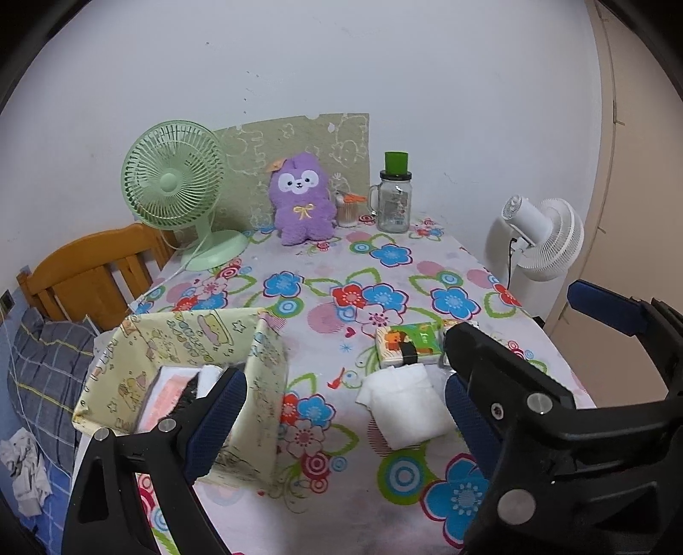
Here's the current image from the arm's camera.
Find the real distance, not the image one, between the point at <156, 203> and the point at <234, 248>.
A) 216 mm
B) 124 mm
A)
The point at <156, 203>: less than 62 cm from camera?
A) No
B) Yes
B)
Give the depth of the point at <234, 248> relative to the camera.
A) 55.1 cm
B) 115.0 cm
A)
